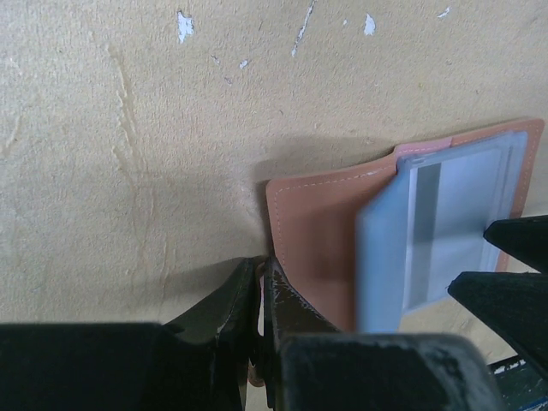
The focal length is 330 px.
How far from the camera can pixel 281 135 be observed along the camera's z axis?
134 millimetres

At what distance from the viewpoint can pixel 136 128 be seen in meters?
0.115

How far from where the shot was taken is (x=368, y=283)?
0.161 meters

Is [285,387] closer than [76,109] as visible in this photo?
Yes

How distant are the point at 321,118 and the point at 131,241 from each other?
0.091 metres

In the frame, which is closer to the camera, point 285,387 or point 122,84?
point 285,387

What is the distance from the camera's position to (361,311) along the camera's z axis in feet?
0.560

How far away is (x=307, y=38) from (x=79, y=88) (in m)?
0.081

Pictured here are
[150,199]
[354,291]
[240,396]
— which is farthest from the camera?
[354,291]

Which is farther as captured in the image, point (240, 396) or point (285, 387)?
point (240, 396)

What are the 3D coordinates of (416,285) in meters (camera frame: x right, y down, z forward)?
(0.077, 0.043, 0.185)

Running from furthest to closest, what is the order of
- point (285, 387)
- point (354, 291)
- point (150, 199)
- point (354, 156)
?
1. point (354, 291)
2. point (354, 156)
3. point (150, 199)
4. point (285, 387)

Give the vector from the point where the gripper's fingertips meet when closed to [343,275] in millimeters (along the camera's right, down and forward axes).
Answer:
(41, 9, 20)

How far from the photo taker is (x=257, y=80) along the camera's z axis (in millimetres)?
123

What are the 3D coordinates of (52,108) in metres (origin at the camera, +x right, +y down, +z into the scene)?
(-0.072, -0.032, 0.105)

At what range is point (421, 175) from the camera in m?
0.157

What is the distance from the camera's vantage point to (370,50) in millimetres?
134

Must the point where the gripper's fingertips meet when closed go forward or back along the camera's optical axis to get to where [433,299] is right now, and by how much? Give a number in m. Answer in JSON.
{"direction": "forward", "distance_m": 0.047}

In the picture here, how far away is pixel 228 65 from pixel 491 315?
0.466 ft

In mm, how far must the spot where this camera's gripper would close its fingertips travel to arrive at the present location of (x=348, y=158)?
62

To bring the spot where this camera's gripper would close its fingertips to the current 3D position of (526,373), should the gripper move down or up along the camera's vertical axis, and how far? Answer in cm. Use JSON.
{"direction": "down", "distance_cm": 11.8}

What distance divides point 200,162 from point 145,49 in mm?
42

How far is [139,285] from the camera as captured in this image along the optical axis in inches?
5.40

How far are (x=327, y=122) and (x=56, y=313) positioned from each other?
5.24 inches

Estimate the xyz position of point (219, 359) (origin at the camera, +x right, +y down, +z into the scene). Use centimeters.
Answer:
(-0.8, 2.1, 4.7)

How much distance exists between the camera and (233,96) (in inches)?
4.82

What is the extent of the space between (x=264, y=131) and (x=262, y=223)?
0.040 m
